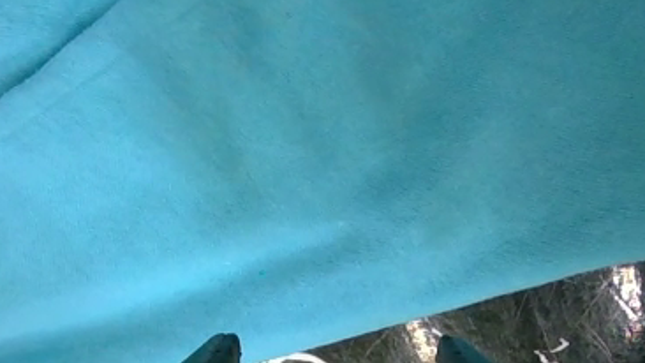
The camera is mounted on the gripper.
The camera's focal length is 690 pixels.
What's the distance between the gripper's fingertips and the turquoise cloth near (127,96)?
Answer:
Approximately 81mm.
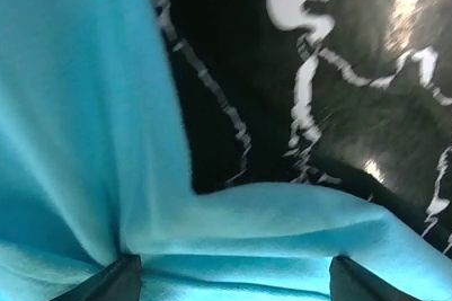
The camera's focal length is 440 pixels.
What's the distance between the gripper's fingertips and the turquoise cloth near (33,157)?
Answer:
Approximately 71mm.
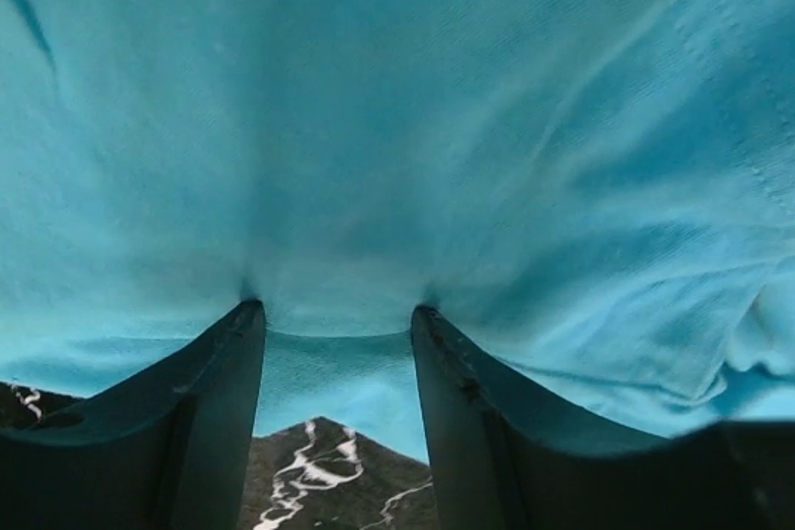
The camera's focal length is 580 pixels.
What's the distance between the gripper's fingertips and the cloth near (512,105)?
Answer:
Approximately 68mm.
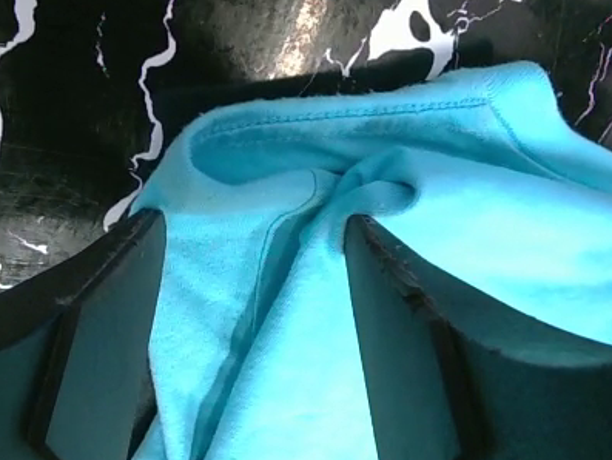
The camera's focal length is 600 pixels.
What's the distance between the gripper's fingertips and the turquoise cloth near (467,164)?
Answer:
Approximately 59mm.
